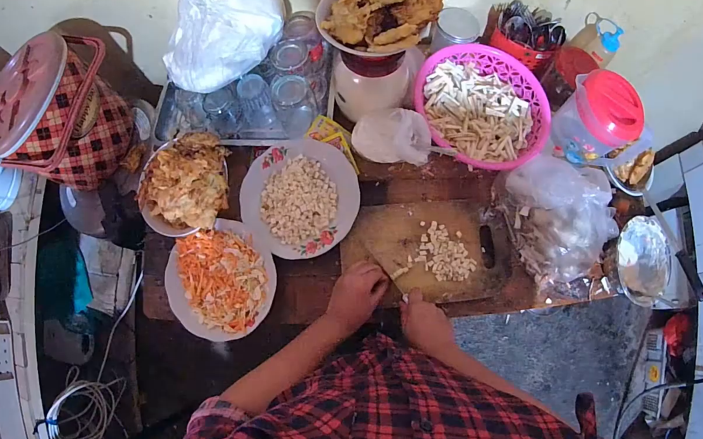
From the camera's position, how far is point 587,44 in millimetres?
636

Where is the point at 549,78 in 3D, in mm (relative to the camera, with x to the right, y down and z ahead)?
(405, -292, 621)

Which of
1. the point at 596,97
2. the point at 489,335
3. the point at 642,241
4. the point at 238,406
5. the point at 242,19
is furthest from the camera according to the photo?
the point at 489,335

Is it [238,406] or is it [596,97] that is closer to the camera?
[238,406]

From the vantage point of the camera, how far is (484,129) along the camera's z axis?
616 mm

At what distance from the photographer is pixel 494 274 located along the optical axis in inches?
23.37

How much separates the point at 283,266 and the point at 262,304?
7.8cm

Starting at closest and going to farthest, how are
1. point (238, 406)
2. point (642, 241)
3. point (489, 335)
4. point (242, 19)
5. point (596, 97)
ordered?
point (238, 406) < point (596, 97) < point (242, 19) < point (642, 241) < point (489, 335)

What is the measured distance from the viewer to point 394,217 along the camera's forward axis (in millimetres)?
627

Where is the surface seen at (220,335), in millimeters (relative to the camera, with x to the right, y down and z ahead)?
(-224, 197, 566)

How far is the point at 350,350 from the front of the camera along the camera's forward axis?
47.5 cm

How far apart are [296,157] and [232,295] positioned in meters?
0.270

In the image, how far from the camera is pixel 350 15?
0.442 metres

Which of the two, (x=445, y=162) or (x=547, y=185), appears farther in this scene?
(x=445, y=162)

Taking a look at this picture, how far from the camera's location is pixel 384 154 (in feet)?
1.900

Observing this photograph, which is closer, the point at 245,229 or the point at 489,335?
the point at 245,229

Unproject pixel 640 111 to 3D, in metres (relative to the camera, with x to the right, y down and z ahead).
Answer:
(0.483, -0.182, 0.441)

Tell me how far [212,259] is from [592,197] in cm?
60.6

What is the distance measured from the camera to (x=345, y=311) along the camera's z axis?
51.7 centimetres

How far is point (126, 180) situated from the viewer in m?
0.743

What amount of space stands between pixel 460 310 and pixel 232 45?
0.587 metres

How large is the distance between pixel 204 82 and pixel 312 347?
471mm

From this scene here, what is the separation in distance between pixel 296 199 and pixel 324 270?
13.4 centimetres
